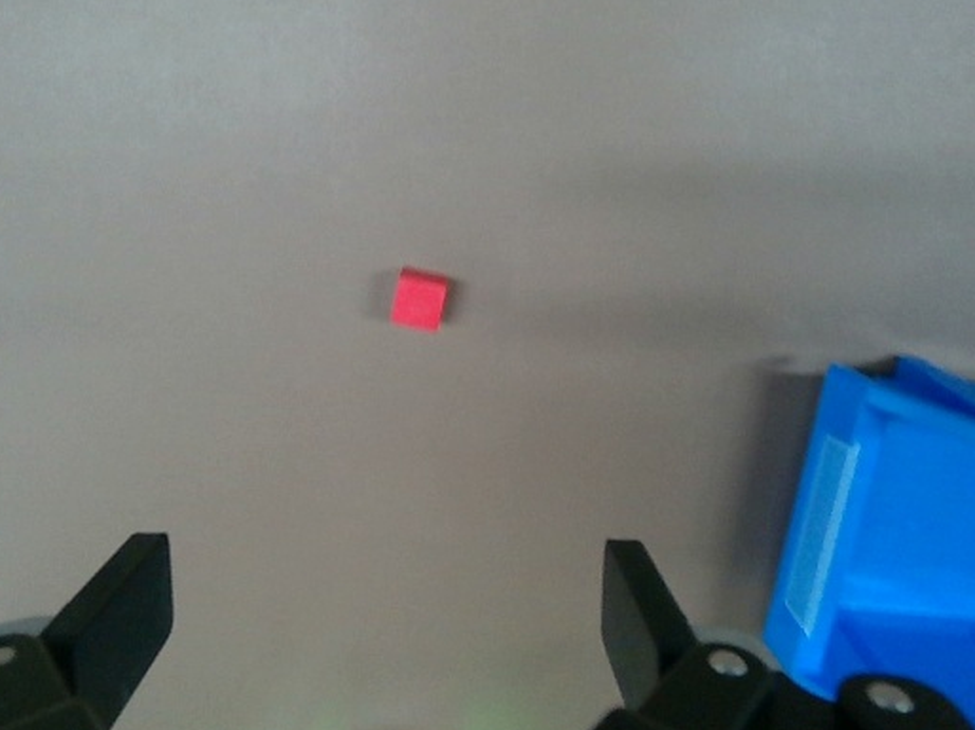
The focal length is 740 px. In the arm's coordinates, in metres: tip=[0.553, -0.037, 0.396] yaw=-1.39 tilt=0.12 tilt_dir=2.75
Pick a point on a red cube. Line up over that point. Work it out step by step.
Red cube: at (418, 308)
Spot straight below the gripper: (455, 290)
Offset right in the picture: about -0.026 m
Offset up in the picture: about -0.007 m
Picture right, in the arm's axes = (cos(yaw), sin(yaw)) = (cos(-1.39), sin(-1.39)) = (0.180, -0.984)
Picture up, in the arm's axes = (-sin(yaw), cos(yaw)) = (0.984, 0.180)
Move = offset right * picture right + offset up * picture up = -0.026 * (0.180, -0.984) + (-0.007) * (0.984, 0.180) = (-0.012, 0.024) m
Goal = tip + move = (0.553, -0.037) + (-0.012, 0.024) = (0.541, -0.013) m
Length of the move = sqrt((-0.012)^2 + 0.024^2) = 0.027 m
Already lined up (within 0.02 m)? 0.027 >= 0.02, so no
